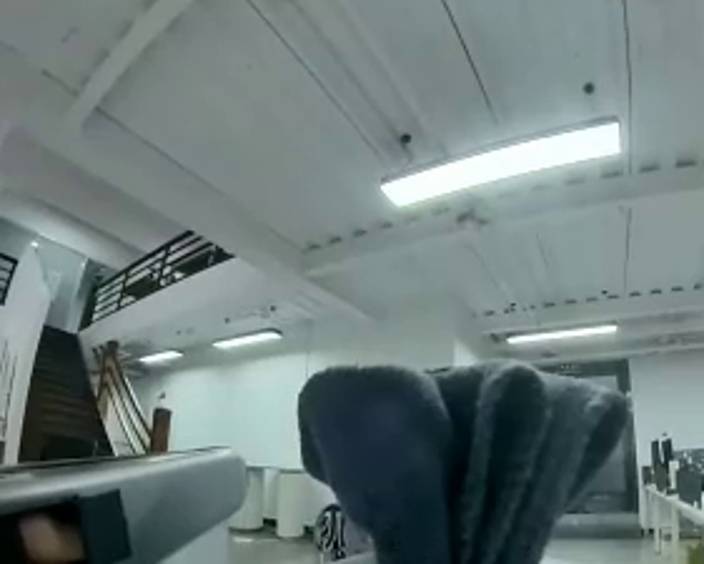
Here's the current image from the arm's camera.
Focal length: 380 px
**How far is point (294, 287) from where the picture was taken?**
360 cm

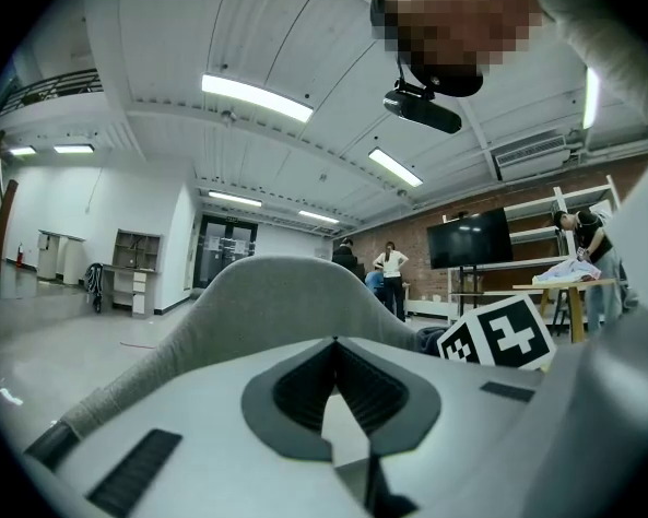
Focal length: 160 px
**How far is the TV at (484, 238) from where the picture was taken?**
171 cm

